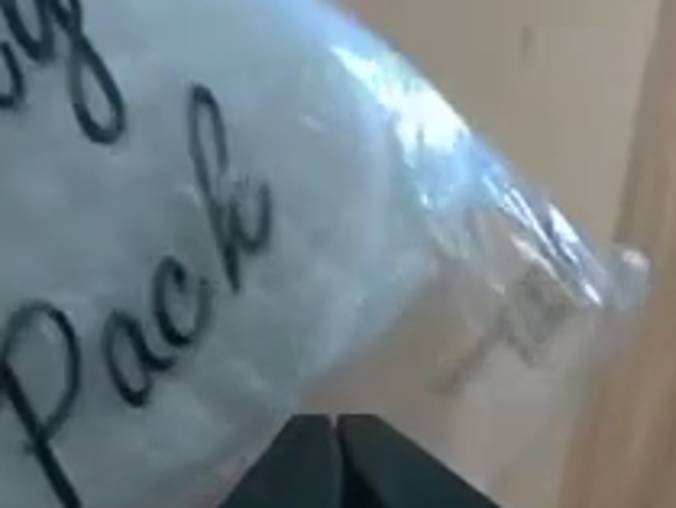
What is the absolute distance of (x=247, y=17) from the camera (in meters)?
0.108

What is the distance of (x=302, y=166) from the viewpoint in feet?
0.356

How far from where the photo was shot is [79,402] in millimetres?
100

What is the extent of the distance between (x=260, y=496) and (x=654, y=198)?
86 millimetres

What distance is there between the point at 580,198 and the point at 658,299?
0.059ft

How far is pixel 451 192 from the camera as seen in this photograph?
12.0 centimetres

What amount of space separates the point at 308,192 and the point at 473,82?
3.9 cm

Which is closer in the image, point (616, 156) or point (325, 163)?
point (325, 163)

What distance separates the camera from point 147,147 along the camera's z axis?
0.104m

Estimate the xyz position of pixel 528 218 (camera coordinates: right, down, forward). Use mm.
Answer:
(24, -5, 138)

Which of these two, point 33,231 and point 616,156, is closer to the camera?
point 33,231

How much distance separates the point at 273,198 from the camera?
0.352 ft

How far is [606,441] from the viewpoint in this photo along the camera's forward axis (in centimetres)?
14.0

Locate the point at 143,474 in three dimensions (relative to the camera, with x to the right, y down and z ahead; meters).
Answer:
(-0.019, 0.022, 0.103)

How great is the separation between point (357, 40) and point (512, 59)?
34 millimetres

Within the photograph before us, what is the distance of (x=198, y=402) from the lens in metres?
0.105

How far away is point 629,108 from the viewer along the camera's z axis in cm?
14.7

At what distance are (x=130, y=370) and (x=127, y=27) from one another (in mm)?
34

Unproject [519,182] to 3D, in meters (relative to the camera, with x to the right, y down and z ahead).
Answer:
(0.023, -0.009, 0.138)
